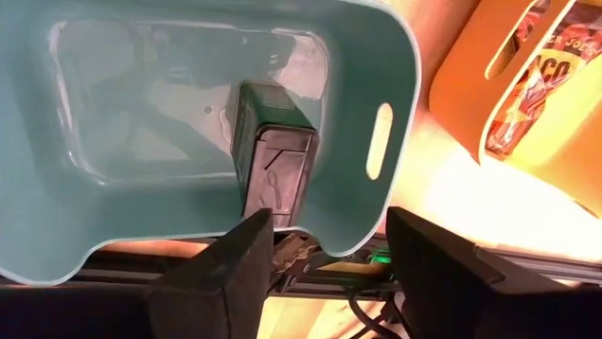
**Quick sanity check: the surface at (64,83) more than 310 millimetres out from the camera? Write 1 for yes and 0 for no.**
0

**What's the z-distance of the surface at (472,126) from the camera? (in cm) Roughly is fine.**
19 centimetres from the camera.

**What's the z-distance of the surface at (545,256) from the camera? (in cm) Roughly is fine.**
About 40 centimetres from the camera.

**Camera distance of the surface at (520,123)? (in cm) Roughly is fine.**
I'd estimate 24 centimetres.

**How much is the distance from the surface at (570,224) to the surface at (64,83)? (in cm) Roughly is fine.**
Around 54 centimetres, point to point.

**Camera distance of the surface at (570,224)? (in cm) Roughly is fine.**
The camera is 39 centimetres from the surface at (570,224).

